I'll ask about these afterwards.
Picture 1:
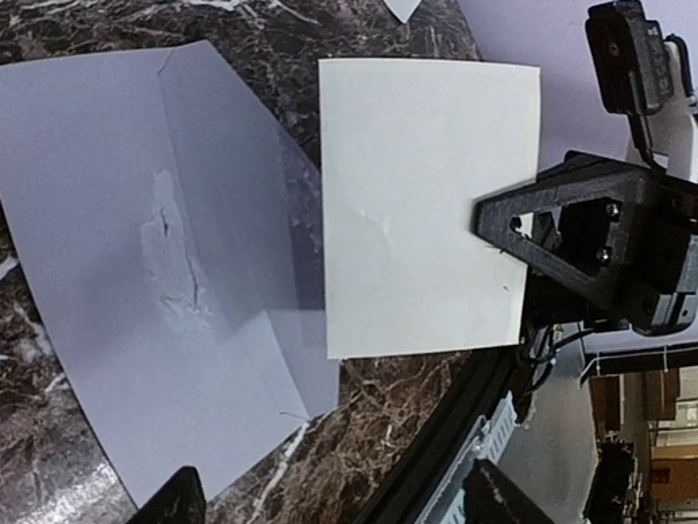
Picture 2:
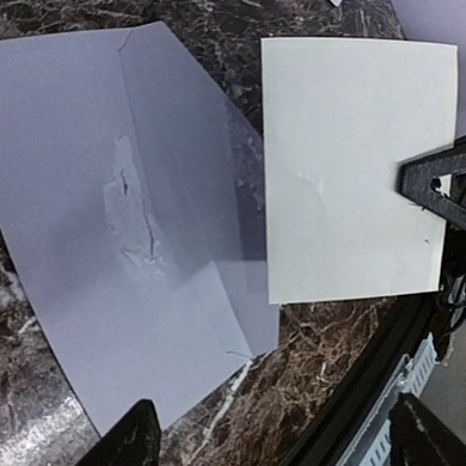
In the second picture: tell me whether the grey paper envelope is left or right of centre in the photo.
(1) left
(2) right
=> 1
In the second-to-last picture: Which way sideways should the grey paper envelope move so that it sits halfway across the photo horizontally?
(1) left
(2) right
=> 2
